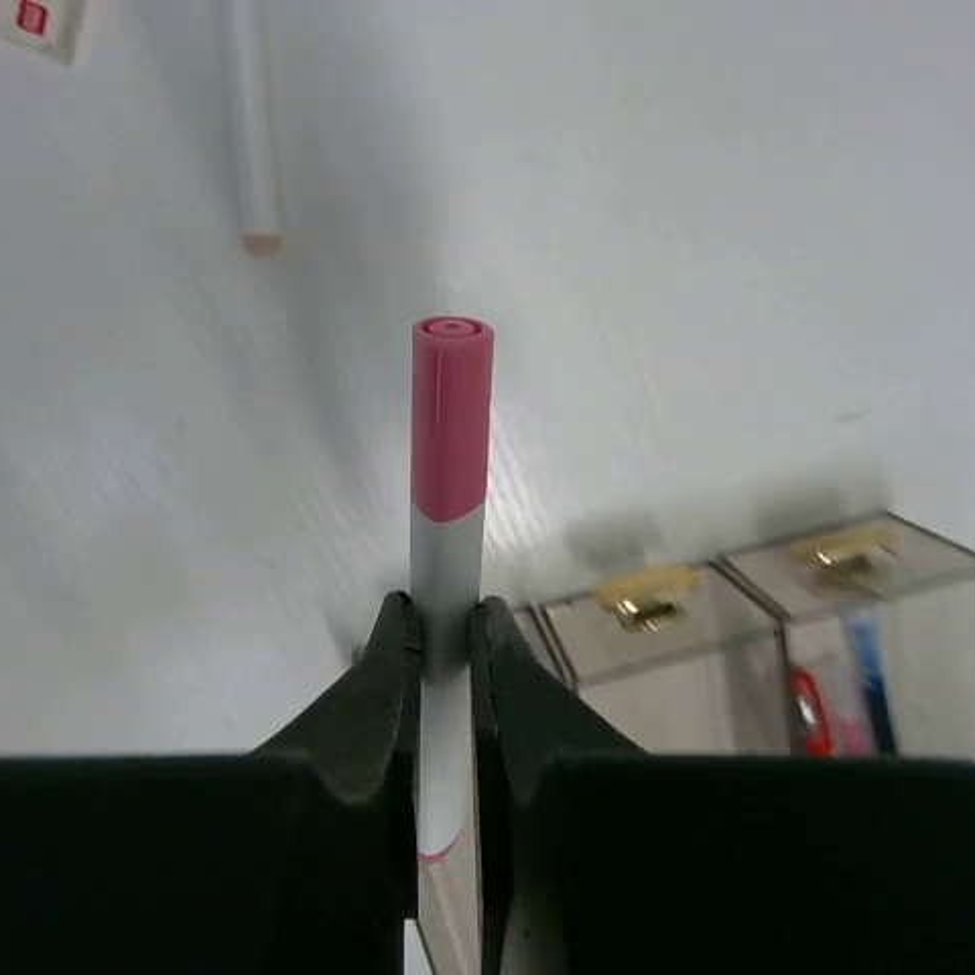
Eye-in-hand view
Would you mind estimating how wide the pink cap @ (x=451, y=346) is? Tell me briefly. Around 12 mm, I'd say.
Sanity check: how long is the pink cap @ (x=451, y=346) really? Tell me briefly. I'd guess 32 mm.
